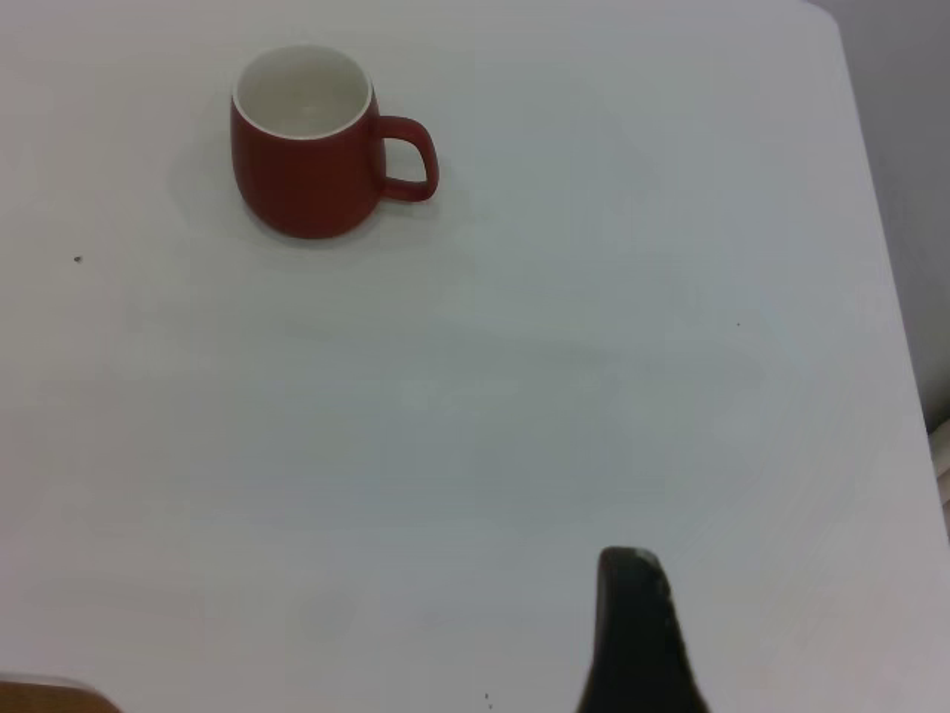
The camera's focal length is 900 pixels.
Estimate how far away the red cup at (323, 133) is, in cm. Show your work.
True span ~ 11.0 cm
Edges: (288, 46), (358, 221)
Span in pixels = sqrt((358 - 288)**2 + (221 - 46)**2) = 188 px
Depth = focal length * true span / span in pixels = 900 * 11.0 / 188 = 52.7 cm
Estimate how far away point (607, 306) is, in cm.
56.2
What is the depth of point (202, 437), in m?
0.500
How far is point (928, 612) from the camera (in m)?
0.476
